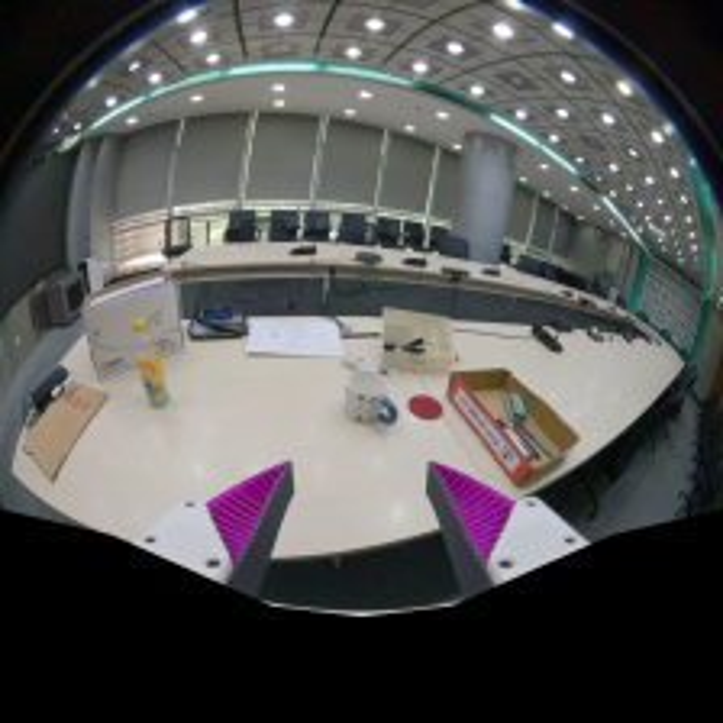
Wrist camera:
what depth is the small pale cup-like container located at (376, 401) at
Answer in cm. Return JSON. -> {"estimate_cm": 58.4}
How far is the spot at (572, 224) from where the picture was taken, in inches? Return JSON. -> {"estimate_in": 291.0}
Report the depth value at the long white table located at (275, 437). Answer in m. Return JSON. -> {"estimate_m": 0.539}
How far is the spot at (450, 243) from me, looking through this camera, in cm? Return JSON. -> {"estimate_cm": 347.9}
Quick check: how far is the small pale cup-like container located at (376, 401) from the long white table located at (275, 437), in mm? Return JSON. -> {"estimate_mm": 219}
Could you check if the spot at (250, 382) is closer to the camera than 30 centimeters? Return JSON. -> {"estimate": false}
